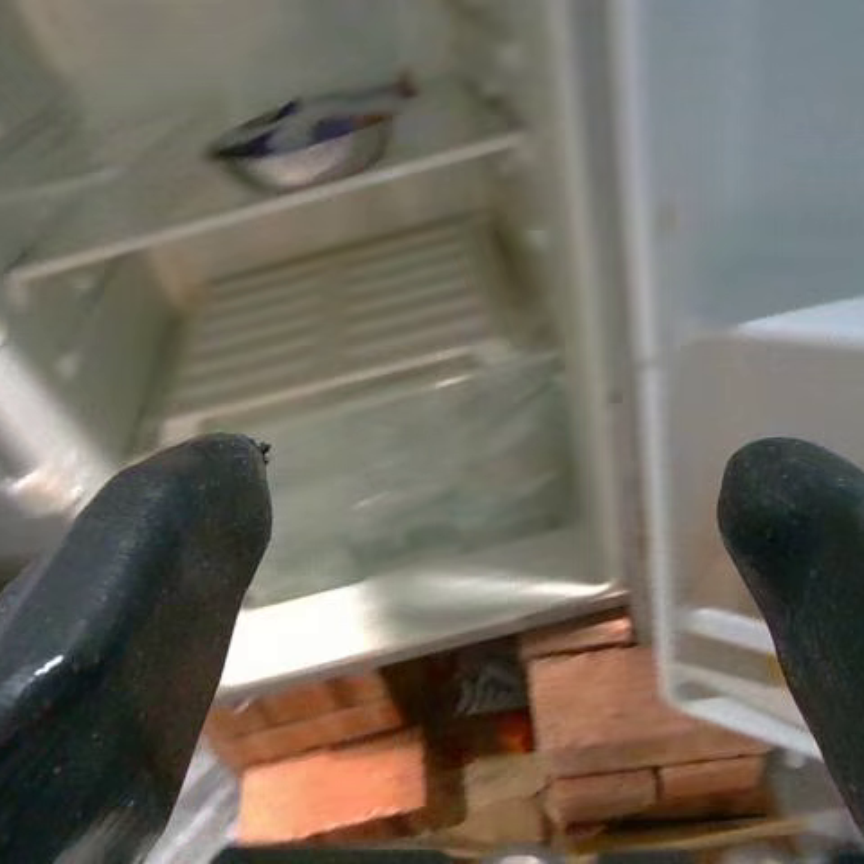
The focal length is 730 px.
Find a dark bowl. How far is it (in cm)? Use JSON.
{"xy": [303, 144], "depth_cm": 49.7}
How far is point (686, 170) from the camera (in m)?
0.308
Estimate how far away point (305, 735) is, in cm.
81.0
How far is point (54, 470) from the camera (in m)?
0.530
